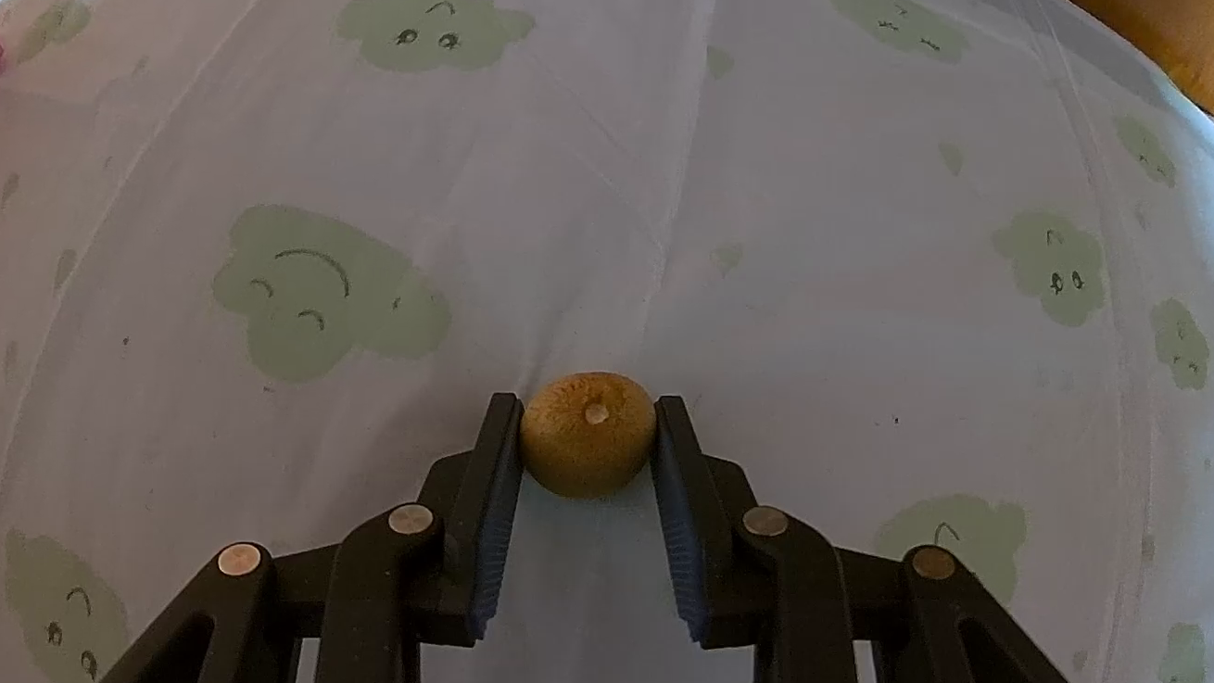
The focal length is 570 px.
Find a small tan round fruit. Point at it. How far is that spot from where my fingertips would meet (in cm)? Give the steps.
Where the fingertips would meet: pixel (591, 417), depth ≈ 12.9 cm
Small tan round fruit: pixel (589, 426), depth ≈ 10.3 cm
Ahead = object depth - fingertip depth = 10.3 - 12.9 = -2.6 cm
Right of the fingertips ≈ -0.1 cm
Down from the fingertips ≈ -0.5 cm
Total distance = sqrt(ahead^2 + right^2 + down^2) = sqrt((-2.6)^2 + (-0.1)^2 + (-0.5)^2) = 2.6 cm
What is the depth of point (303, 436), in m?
0.115
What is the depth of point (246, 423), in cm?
11.4
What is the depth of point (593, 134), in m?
0.159
